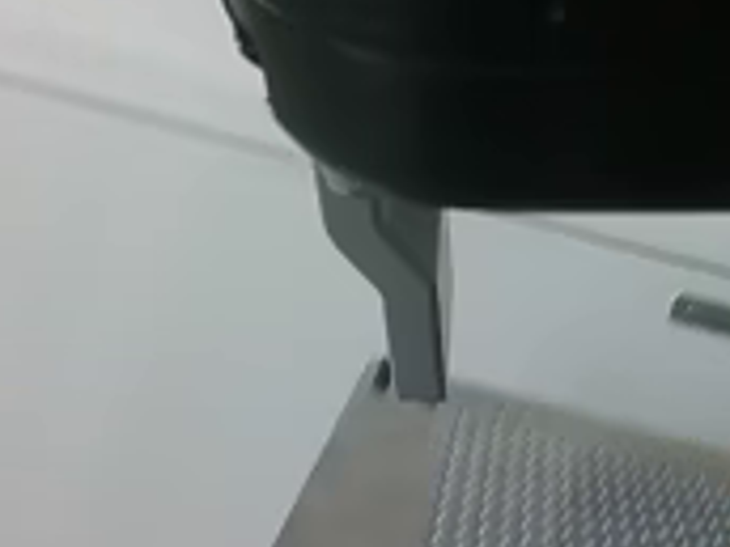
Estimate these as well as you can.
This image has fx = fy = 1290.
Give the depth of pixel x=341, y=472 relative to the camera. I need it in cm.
around 61 centimeters
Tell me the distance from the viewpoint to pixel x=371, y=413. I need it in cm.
around 70 centimeters
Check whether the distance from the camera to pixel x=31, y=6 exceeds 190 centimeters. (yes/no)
no
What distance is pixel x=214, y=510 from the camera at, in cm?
around 134 centimeters
